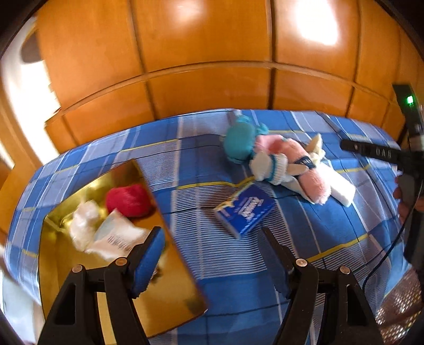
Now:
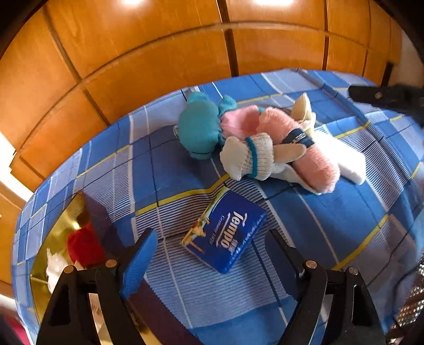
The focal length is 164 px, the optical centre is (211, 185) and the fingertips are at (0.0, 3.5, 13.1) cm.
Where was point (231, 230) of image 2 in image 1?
[251, 207]
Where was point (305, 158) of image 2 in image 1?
[307, 175]
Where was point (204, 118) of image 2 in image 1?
[244, 135]
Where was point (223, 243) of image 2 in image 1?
[243, 214]
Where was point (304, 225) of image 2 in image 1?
[298, 221]
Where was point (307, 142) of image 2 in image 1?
[310, 166]
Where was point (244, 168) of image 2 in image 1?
[265, 173]
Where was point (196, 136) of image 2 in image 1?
[235, 146]
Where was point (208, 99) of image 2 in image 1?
[249, 122]
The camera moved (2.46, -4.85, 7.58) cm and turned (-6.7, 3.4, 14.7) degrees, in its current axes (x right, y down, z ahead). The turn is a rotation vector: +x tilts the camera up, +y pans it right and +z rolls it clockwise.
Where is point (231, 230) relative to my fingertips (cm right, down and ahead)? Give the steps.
In image 1: (251, 207)
Lens distortion: small
With the camera's turn undone = (251, 207) rotated by (6.7, -3.4, -14.7) degrees = (242, 178)
Disparity in y = 178 - 230 = -52 px
Pixels from centre = 178 - 185 = -7 px
Depth = (focal length * move down - pixels from centre * move ahead) / disparity = (164 * (-4.85) - (-7) * 7.58) / (-52) = (-795.4 - (-53.06)) / (-52) = -742.34 / (-52) = 14.3 cm
Right of the camera ~ 1.9 cm
Down from the camera ~ 4.1 cm
Offset = (right, down, depth) - fingertips = (1.9, 4.1, 14.3) - (0.0, 3.5, 13.1) = (1.9, 0.6, 1.2) cm
Between the fingers? maybe
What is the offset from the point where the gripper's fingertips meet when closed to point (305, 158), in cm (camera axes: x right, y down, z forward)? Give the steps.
In image 1: (307, 175)
Lens distortion: too large to triangulate
Depth ~ 14.8 cm
Right of the camera ~ 9.9 cm
Down from the camera ~ -2.9 cm
Offset = (right, down, depth) - fingertips = (9.9, -2.9, 14.8) - (0.0, 3.5, 13.1) = (9.9, -6.4, 1.7) cm
Between the fingers? no
